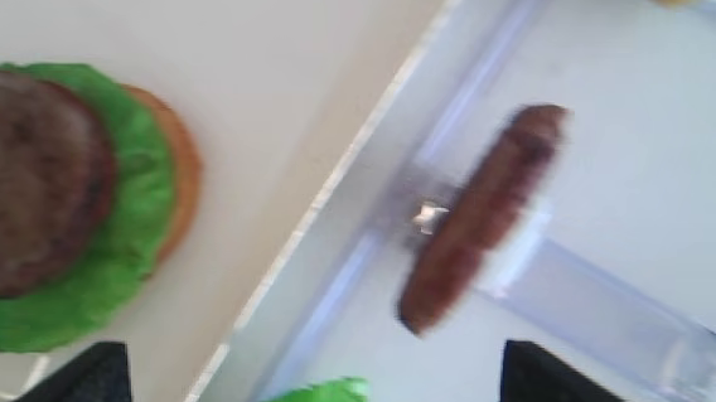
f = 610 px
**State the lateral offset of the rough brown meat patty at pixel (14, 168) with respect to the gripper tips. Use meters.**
left 0.114 meters

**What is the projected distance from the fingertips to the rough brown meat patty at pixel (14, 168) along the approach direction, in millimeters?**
roughly 128 millimeters

